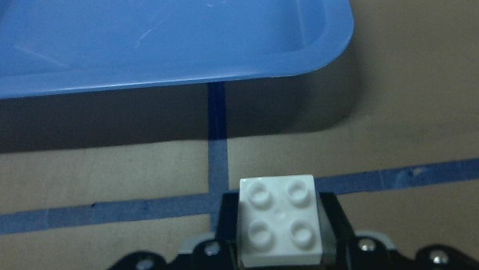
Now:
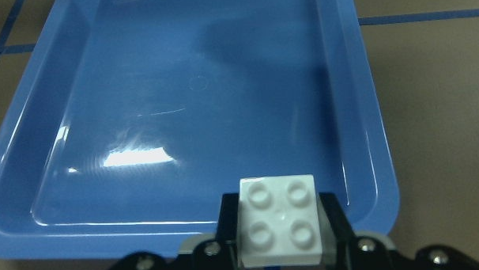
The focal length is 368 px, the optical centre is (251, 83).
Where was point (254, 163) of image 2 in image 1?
[207, 30]
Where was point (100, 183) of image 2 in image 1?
[42, 55]
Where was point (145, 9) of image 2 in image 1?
out of view
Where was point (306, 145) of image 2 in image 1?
[263, 12]
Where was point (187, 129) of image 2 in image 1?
[138, 6]
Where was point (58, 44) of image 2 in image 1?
out of view
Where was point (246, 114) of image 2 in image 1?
out of view
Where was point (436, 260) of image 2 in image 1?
on the gripper
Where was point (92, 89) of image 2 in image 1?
out of view
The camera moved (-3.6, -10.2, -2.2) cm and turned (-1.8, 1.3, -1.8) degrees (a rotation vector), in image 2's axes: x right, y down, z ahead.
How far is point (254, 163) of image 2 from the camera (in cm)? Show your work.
Match in image 1: (207, 30)
Lens distortion: small
Without the rotation = (207, 30) rotated by (1.8, -1.3, 1.8) degrees = (200, 16)
Disparity in y = 16 - 163 = -147 px
Pixels from centre = 16 - 83 = -67 px
Depth = (focal length * move down - pixels from centre * move ahead) / disparity = (368 * (-10.2) - (-67) * (-2.2)) / (-147) = (-3753.6 - 147.4) / (-147) = -3901 / (-147) = 26.5 cm
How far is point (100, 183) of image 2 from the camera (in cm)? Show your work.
Match in image 1: (42, 55)
Lens distortion: small
Without the rotation = (42, 55) rotated by (1.8, -1.3, 1.8) degrees = (31, 36)
Disparity in y = 36 - 183 = -147 px
Pixels from centre = 36 - 83 = -47 px
Depth = (focal length * move down - pixels from centre * move ahead) / disparity = (368 * (-10.2) - (-47) * (-2.2)) / (-147) = (-3753.6 - 103.4) / (-147) = -3857 / (-147) = 26.2 cm
